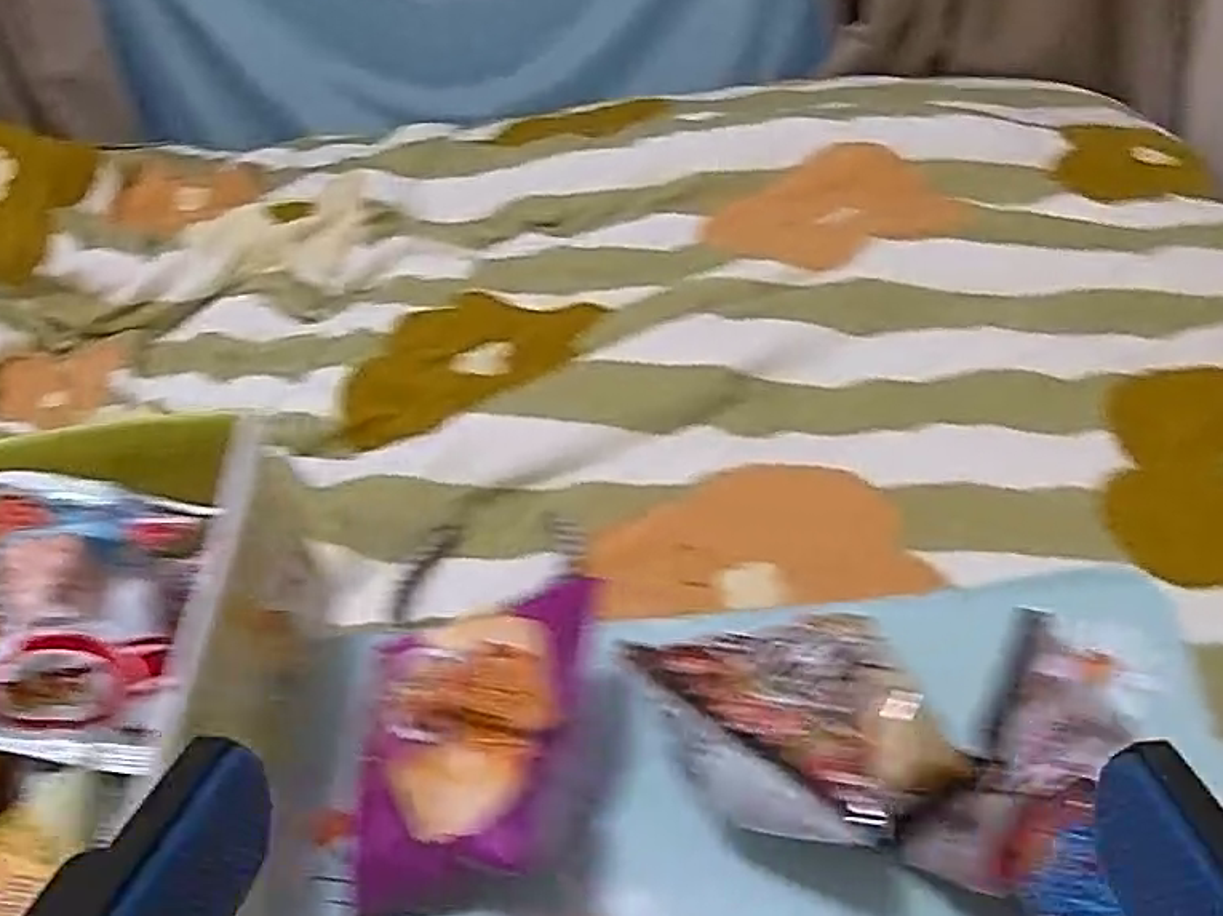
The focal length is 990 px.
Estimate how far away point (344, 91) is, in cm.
152.5
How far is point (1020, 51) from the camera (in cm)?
130.9
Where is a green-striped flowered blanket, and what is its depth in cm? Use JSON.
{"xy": [811, 338], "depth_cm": 88.4}
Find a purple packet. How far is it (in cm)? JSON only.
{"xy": [474, 705], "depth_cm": 34.1}
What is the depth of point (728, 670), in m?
0.34
